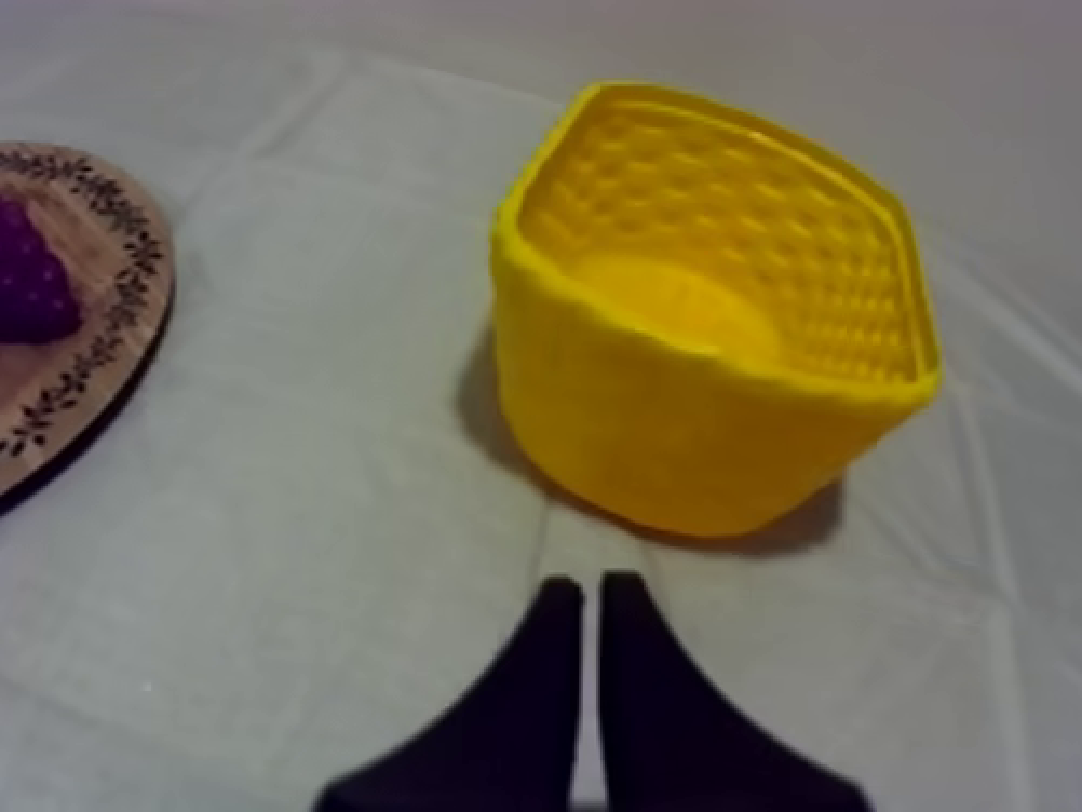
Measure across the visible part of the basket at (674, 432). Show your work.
True size ≈ 16.0 cm
Edge pixels: (493, 228), (907, 417)
Size in pixels = √((907 − 493)² + (417 − 228)²) = 455 px
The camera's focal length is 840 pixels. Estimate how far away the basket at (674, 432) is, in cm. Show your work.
Depth = focal length × true size / size in pixels = 840 × 16.0 / 455 = 29.5 cm
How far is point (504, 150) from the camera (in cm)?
53.2
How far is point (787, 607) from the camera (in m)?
0.339
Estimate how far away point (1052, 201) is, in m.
0.625
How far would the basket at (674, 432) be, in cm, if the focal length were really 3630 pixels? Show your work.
Depth = focal length × true size / size in pixels = 3630 × 16.0 / 455 = 127.6 cm
